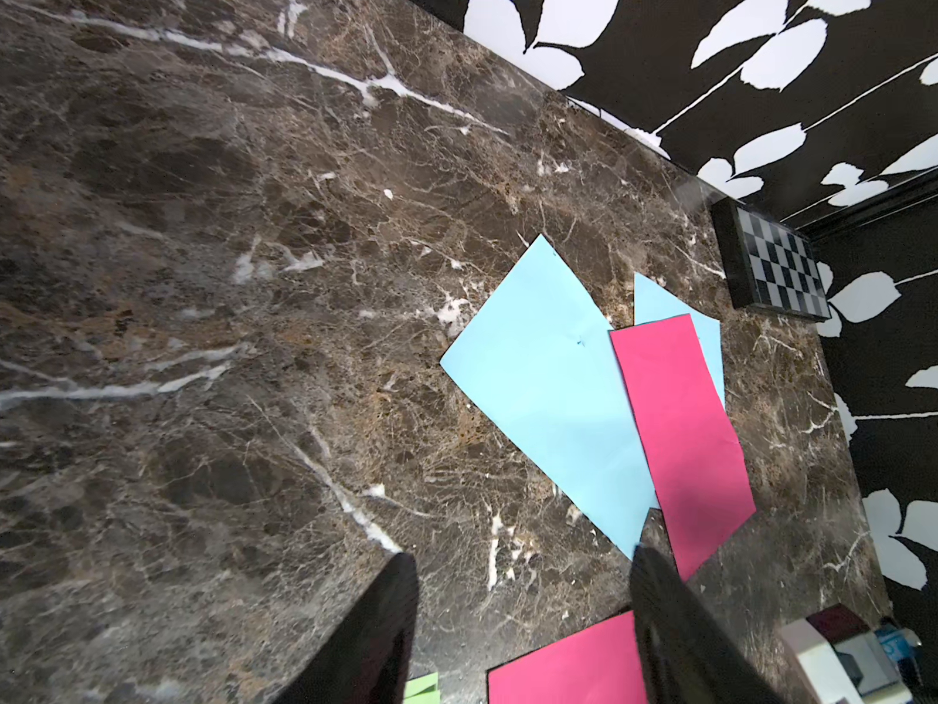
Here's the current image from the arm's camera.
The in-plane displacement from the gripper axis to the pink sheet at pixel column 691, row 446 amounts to 0.168 meters to the right and 0.171 meters down.
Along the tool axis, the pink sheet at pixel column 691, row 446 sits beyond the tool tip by 0.238 meters.
